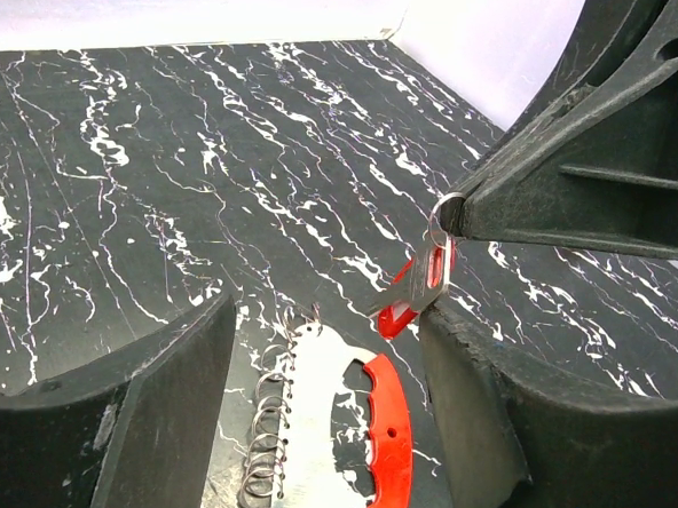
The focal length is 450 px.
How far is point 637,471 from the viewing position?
5.0 centimetres

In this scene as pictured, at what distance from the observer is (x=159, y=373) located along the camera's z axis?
8.6 centimetres

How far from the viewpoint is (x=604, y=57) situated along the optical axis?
15.2 cm

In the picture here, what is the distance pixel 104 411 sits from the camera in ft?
0.213

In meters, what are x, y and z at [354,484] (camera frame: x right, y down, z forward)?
(0.009, 0.140, 0.270)

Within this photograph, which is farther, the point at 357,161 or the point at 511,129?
the point at 357,161

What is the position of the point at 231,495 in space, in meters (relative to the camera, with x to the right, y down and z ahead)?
(-0.059, 0.134, 0.246)

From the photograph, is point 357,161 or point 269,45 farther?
point 269,45

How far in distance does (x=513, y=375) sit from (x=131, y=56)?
56.0 cm

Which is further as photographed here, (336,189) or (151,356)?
(336,189)

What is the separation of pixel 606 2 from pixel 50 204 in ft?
1.200

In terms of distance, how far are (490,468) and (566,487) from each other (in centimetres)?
2.5

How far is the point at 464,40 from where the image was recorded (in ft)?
2.425

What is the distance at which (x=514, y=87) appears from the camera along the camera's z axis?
0.699 meters

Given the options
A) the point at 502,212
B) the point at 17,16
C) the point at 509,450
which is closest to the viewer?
the point at 509,450

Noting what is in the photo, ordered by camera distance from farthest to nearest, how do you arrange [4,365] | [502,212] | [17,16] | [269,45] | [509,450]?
[269,45], [17,16], [4,365], [502,212], [509,450]

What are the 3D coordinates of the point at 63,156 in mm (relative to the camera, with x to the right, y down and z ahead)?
(-234, -83, 373)

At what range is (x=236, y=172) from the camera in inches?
16.88

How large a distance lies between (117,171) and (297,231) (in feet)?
0.537

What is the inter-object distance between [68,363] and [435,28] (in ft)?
2.498

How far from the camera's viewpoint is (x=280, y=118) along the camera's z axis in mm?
513

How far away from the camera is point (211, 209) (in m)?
0.385

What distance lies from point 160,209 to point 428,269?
0.293 metres
